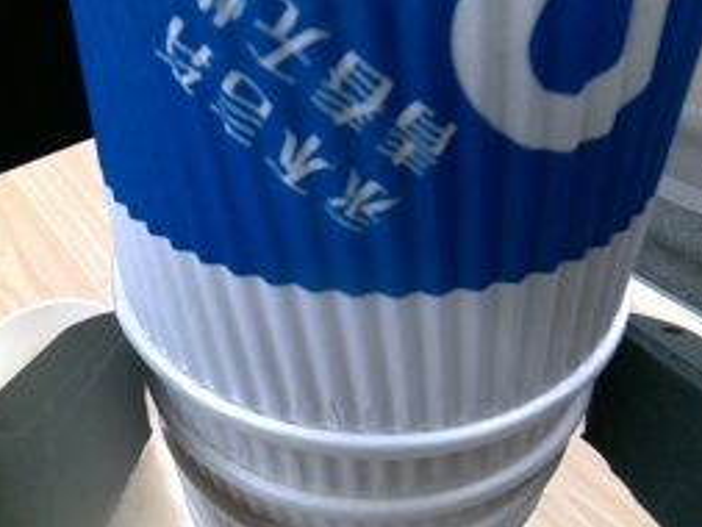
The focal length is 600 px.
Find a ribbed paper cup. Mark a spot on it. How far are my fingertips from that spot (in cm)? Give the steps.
Where the fingertips would meet: at (359, 353), depth: about 11.2 cm
Ribbed paper cup: at (384, 137), depth: about 4.4 cm
Ahead = object depth - fingertip depth = 4.4 - 11.2 = -6.8 cm
Right of the fingertips: about -0.4 cm
Down from the fingertips: about -2.1 cm
Distance = sqrt(ahead^2 + right^2 + down^2) = sqrt((-6.8)^2 + (-0.4)^2 + (-2.1)^2) = 7.1 cm
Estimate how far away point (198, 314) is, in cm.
6.1
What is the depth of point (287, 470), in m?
0.07
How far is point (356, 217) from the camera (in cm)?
4.8
